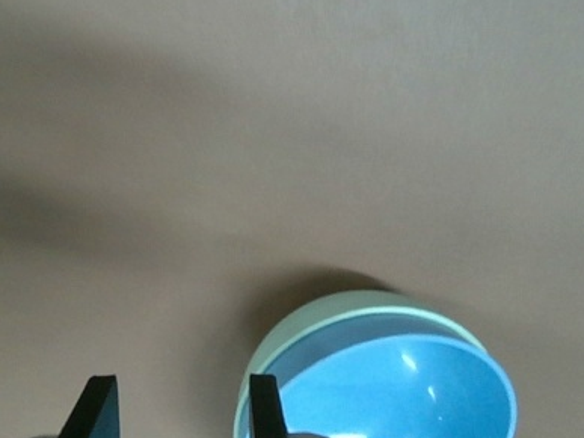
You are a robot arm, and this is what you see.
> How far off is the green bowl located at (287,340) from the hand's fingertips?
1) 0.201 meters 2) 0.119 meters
2
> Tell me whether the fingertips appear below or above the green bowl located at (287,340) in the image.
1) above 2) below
2
